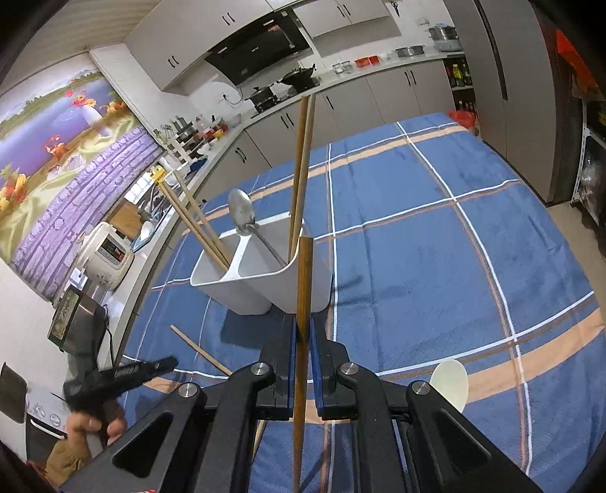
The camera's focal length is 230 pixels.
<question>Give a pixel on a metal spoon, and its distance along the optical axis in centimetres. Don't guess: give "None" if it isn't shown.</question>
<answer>(242, 212), 25.2 cm</answer>
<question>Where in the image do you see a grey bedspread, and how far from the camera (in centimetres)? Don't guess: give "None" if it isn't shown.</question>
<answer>None</answer>
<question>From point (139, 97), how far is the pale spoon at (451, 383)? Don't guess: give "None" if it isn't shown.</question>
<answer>251.9 cm.</answer>
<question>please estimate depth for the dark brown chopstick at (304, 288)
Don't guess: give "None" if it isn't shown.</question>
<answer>11.1 cm.</answer>
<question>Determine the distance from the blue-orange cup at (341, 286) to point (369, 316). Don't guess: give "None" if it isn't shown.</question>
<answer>None</answer>
